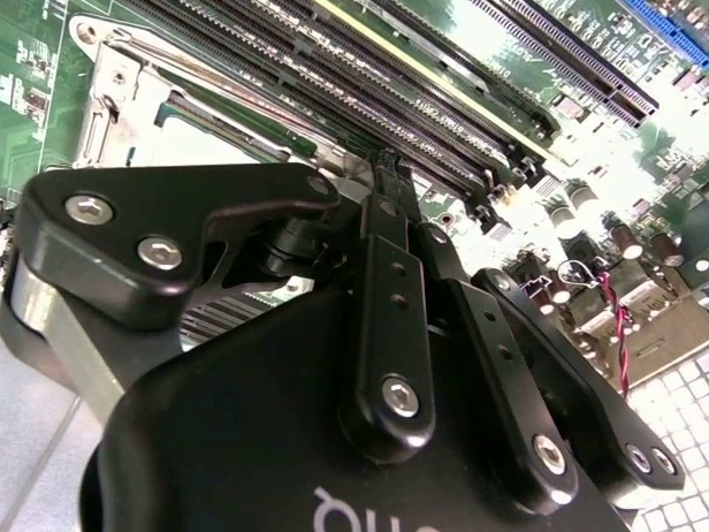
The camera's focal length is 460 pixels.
lens-to-point (675, 385) distance: 6 inches
point (27, 401) depth estimate: 7 inches
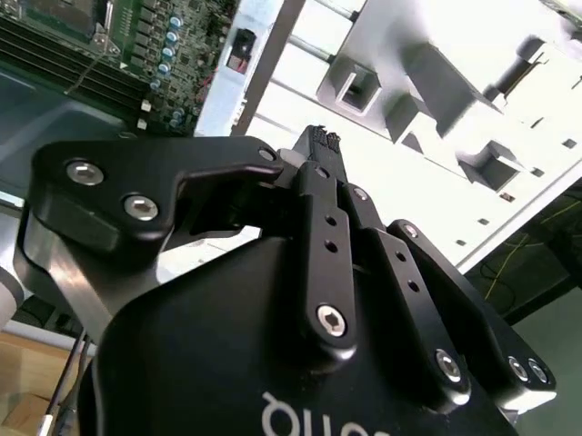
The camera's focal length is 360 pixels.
lens-to-point (31, 141) distance: 11 inches
point (340, 44) depth estimate: 13 inches
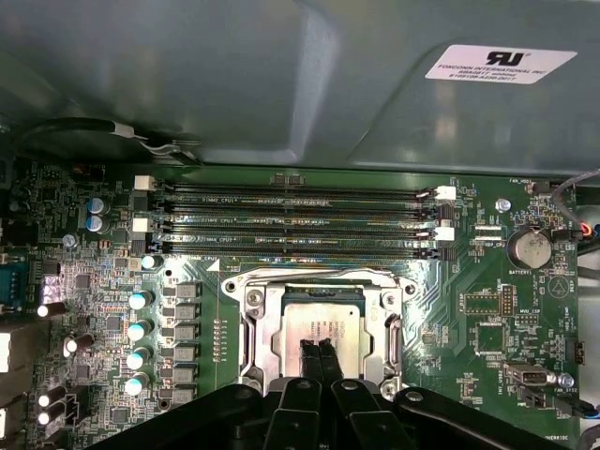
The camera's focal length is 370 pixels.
lens-to-point (532, 57) distance: 3 inches
point (531, 346) depth estimate: 8 inches
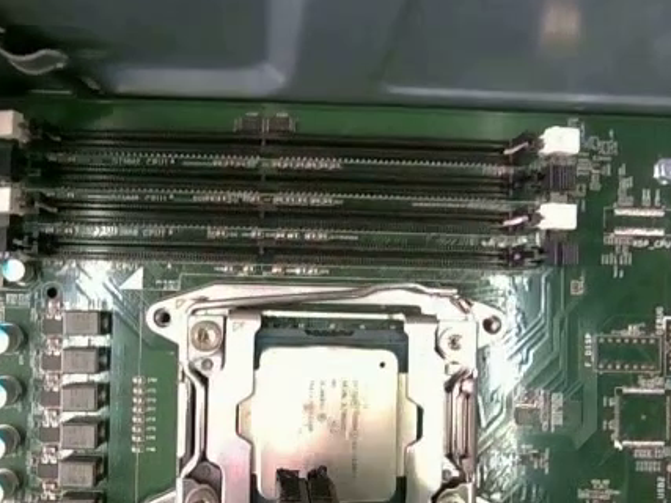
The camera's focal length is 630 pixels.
lens-to-point (52, 420) distance: 7 inches
point (247, 384) depth estimate: 7 inches
